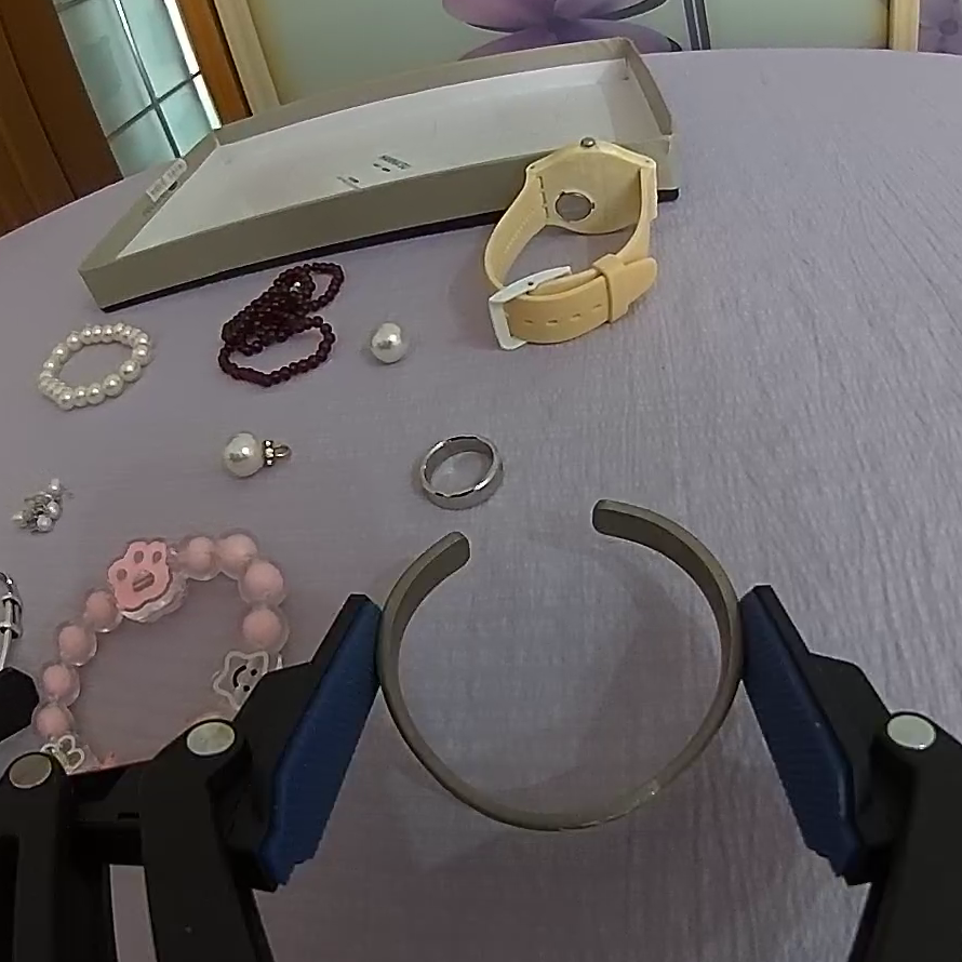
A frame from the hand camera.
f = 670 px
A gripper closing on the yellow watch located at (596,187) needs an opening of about 5.3 centimeters.
